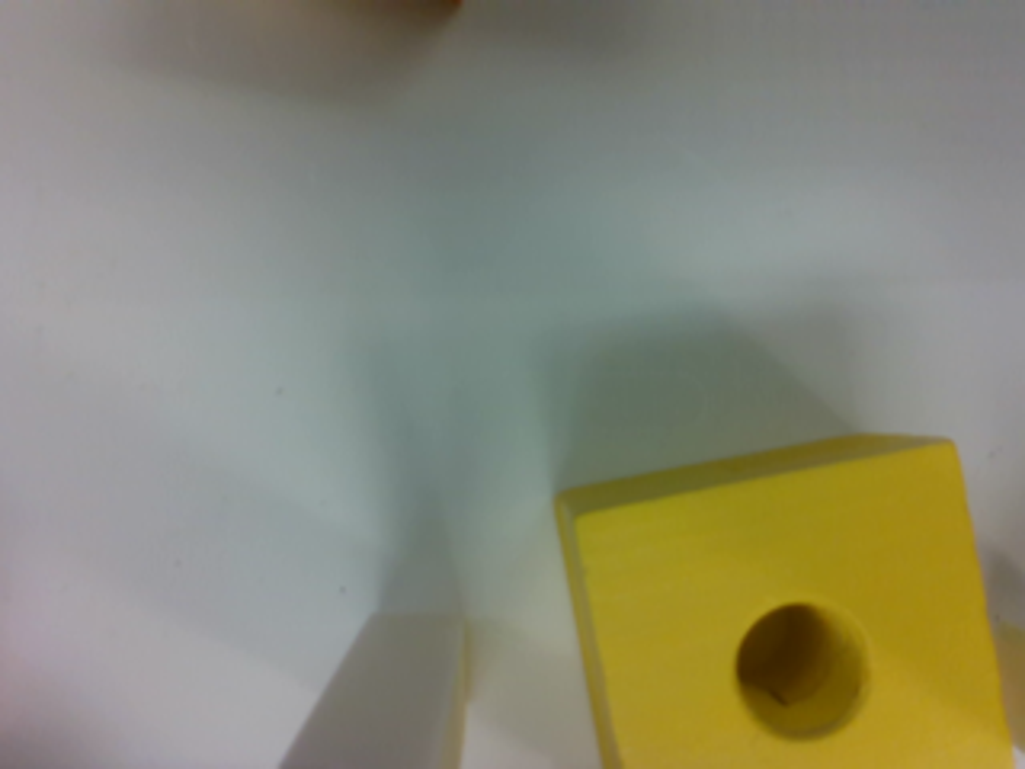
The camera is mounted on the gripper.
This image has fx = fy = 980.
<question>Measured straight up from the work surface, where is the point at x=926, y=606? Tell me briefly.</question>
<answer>Its height is 3.0 cm.</answer>
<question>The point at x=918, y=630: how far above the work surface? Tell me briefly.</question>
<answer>Its height is 3.0 cm.</answer>
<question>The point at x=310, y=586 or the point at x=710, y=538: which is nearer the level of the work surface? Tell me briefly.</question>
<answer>The point at x=310, y=586 is lower.</answer>
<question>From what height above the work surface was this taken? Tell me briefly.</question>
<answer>It's 15.4 cm up.</answer>
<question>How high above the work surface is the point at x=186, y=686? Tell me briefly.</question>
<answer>It's 0.0 cm up.</answer>
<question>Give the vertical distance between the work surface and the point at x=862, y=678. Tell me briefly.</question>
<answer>Its height is 2.9 cm.</answer>
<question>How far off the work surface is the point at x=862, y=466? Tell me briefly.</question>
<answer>It's 2.9 cm up.</answer>
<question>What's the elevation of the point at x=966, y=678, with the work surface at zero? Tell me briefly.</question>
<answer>It's 3.0 cm up.</answer>
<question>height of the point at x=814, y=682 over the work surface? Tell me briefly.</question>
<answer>It's 1.8 cm up.</answer>
